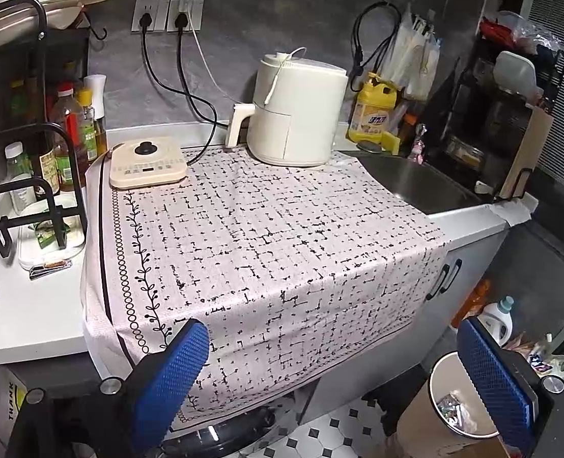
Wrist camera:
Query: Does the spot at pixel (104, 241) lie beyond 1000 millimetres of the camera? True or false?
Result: false
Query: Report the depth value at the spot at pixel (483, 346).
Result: approximately 84 millimetres
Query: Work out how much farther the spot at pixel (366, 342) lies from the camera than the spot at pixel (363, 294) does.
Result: approximately 139 millimetres
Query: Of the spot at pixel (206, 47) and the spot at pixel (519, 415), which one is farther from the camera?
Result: the spot at pixel (206, 47)
